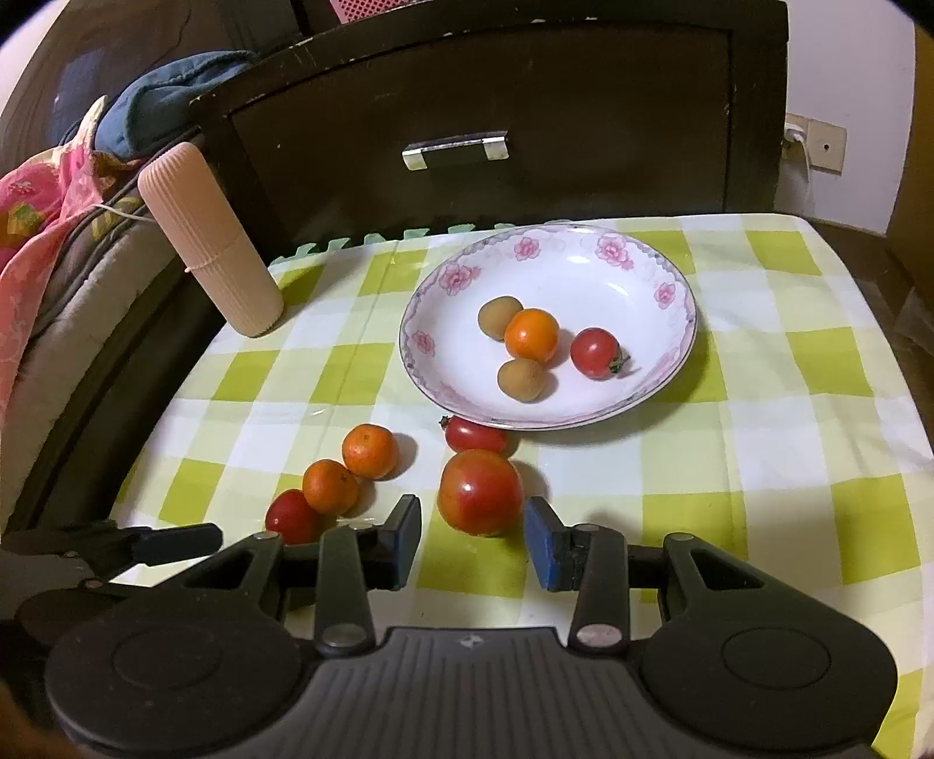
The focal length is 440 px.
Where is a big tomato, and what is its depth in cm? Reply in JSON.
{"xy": [480, 492], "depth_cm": 19.8}
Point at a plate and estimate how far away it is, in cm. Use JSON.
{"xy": [672, 374], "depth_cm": 20.2}
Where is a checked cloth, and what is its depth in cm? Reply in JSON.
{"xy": [759, 444], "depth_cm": 20.4}
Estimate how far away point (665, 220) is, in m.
0.322
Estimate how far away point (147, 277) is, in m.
0.333
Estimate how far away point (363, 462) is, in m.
0.240
